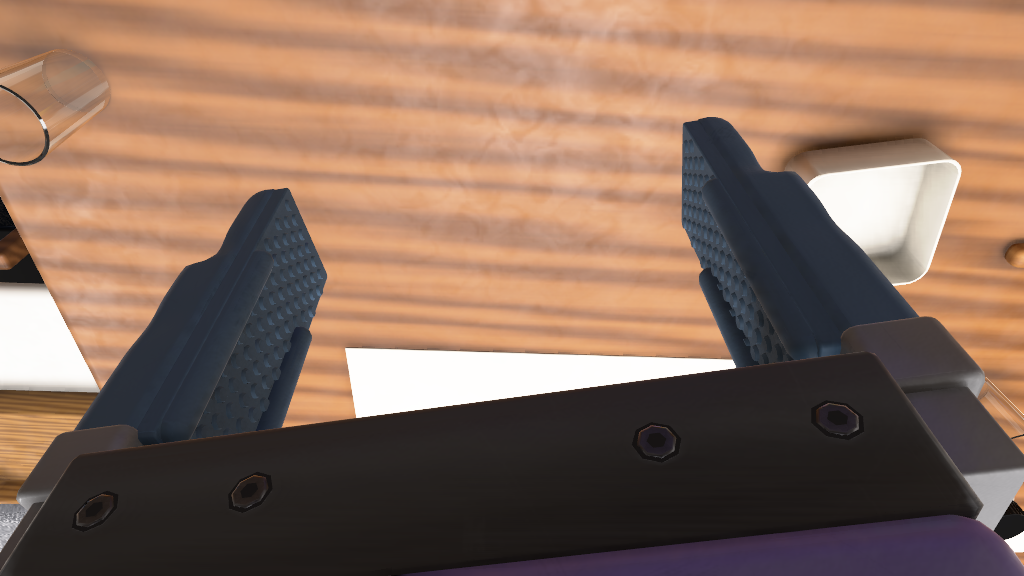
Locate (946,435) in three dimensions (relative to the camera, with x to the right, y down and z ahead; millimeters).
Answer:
(49, 17, 68)

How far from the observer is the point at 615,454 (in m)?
0.06

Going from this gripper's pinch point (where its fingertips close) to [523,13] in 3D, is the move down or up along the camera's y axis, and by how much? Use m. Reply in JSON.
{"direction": "up", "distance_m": 0.196}

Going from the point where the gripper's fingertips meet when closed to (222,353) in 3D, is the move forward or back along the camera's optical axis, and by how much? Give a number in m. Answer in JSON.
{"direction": "back", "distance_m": 0.048}

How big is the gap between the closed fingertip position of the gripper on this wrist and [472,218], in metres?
0.44

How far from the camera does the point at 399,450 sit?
6.6cm

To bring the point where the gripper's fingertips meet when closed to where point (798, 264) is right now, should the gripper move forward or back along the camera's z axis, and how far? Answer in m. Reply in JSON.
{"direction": "back", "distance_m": 0.059}

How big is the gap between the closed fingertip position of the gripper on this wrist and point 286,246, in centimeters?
5.0

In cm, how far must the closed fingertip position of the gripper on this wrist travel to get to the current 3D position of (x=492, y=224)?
44.2

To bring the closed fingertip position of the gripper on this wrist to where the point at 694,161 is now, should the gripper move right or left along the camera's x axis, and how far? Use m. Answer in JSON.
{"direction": "right", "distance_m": 0.045}

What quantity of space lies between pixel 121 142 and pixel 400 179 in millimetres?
248

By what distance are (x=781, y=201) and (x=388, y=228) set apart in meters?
0.52

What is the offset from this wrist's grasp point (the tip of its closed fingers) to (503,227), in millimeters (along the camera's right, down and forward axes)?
(-3, -39, 442)

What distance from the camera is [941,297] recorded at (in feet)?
2.13

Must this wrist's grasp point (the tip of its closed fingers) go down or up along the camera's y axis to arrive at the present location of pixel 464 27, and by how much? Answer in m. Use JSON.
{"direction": "up", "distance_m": 0.187}

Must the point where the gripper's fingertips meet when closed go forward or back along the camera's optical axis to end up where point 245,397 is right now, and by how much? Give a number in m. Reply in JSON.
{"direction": "back", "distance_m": 0.039}

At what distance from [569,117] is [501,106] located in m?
0.06

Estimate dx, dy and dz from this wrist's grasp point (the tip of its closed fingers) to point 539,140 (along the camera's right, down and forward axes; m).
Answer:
(0.030, -0.111, 0.388)

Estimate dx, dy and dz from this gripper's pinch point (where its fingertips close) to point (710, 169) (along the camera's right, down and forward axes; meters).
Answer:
(0.045, -0.003, -0.030)

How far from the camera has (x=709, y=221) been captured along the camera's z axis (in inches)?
4.95
